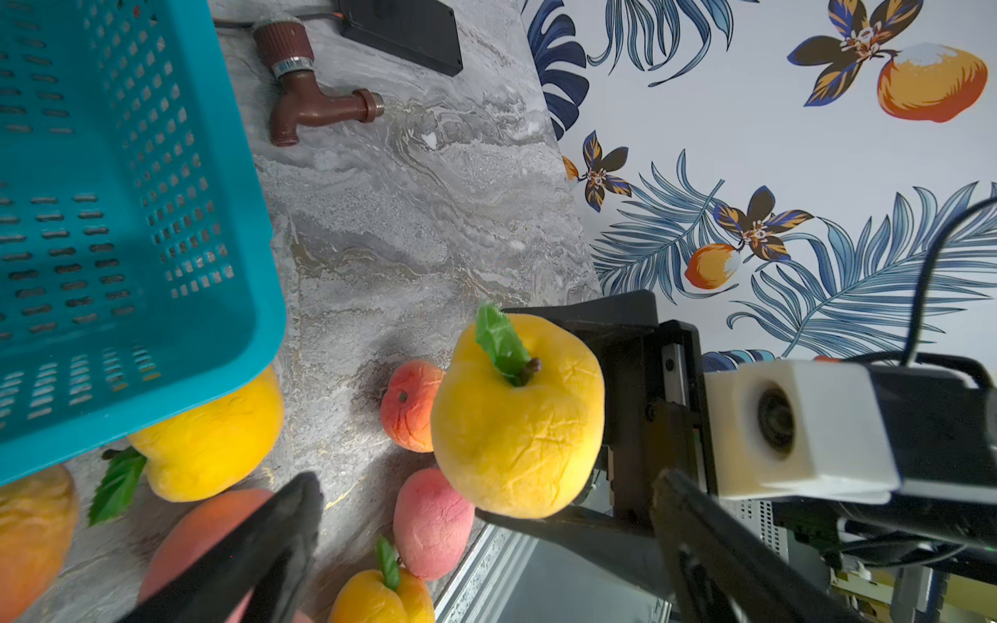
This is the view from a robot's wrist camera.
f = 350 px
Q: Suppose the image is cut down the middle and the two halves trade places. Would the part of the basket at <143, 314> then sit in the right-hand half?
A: yes
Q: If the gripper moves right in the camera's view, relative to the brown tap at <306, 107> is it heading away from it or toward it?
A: away from it
